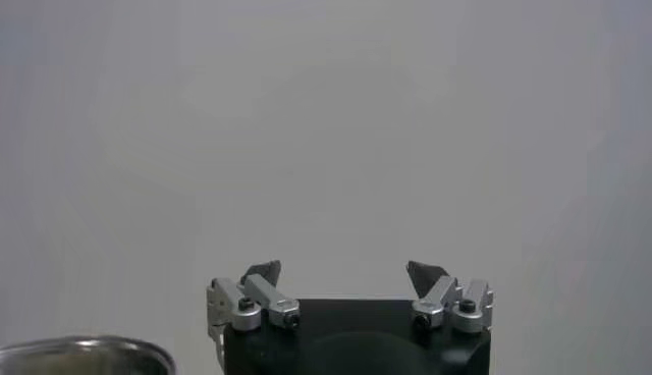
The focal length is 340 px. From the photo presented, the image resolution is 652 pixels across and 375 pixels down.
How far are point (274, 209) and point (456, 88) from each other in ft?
1.089

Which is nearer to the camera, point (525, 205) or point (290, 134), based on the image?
point (525, 205)

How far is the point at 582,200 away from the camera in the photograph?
16.74 inches

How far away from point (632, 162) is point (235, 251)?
0.577 m

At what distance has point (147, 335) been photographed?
2.007ft

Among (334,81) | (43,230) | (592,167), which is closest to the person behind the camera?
(592,167)

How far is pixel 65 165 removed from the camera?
606 mm

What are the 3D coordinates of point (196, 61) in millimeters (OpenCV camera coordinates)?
(-223, -217, 562)

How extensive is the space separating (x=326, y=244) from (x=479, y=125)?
10.93 inches

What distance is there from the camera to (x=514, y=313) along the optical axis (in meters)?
0.452

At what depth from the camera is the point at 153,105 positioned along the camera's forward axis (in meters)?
0.578

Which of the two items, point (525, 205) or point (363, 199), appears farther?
point (363, 199)

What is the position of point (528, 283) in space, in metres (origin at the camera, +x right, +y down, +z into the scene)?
(0.263, 0.122, 0.444)

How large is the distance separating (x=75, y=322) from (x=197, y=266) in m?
0.271

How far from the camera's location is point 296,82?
54.2 cm

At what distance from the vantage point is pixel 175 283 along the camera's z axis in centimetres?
60.4

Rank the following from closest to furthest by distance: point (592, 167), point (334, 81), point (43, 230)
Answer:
point (592, 167) < point (334, 81) < point (43, 230)

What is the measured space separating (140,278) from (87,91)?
0.345 meters

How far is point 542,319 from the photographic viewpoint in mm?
448

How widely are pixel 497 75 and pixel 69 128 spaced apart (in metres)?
0.709

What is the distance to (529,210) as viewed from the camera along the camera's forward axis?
1.432 ft

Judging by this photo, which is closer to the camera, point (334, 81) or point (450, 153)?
point (450, 153)

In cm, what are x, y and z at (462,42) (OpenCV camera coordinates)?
(18.5, -20.8, 47.0)
